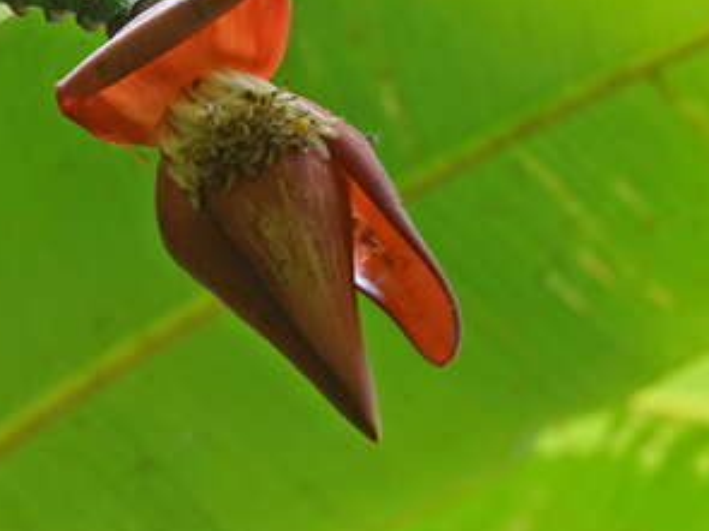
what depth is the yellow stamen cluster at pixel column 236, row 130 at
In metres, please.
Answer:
1.258 metres
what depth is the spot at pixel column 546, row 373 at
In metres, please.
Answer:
1.947 metres
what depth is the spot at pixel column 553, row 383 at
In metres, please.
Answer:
1.947 metres
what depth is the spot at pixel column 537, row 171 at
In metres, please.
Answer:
1.936 metres
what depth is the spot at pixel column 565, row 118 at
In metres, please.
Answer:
1.932 metres
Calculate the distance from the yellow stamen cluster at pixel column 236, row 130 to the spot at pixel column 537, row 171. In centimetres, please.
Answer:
71.9 centimetres
